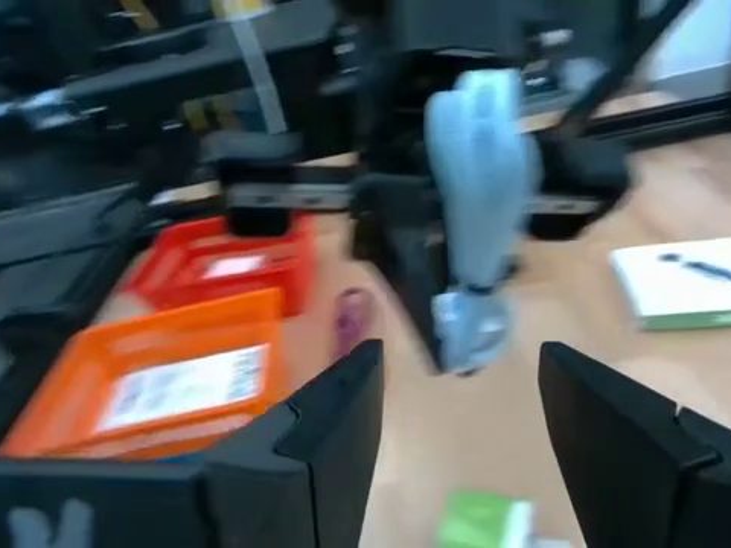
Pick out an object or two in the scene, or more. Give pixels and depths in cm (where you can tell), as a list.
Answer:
- red basket [224,264]
- held cable [474,200]
- orange basket [178,373]: 38.1 cm
- white printed box [727,282]: 32.7 cm

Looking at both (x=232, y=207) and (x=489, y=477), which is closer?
(x=232, y=207)

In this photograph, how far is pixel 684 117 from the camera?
1.815ft

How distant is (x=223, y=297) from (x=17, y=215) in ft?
11.812

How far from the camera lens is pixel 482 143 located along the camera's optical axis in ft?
0.354

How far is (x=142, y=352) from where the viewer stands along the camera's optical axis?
15.41 inches

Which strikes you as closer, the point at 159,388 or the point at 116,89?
the point at 159,388

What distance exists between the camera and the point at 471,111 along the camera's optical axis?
0.109m

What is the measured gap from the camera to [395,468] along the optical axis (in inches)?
11.42

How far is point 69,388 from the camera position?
352 mm

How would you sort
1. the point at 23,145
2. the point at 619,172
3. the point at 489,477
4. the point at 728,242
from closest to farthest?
1. the point at 619,172
2. the point at 489,477
3. the point at 728,242
4. the point at 23,145

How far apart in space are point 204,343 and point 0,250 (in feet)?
10.337

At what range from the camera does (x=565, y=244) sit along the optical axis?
432mm

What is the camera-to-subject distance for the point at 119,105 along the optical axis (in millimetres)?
861

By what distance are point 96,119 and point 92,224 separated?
91.50 inches

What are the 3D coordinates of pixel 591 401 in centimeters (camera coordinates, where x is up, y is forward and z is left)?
(-2.1, 7.7, -3.7)

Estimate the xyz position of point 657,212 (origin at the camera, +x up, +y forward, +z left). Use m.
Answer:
(0.058, 0.440, -0.273)

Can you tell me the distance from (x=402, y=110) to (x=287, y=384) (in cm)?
23.4
